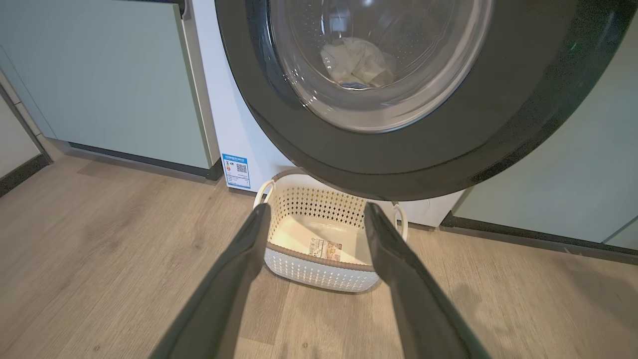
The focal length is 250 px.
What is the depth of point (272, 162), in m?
0.589
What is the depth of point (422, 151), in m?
0.307
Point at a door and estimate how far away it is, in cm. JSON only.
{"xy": [474, 149], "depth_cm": 26.1}
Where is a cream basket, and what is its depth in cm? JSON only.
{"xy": [319, 272], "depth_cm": 43.7}
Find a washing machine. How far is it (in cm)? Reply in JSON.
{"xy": [239, 124], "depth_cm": 53.3}
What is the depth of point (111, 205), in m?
0.647
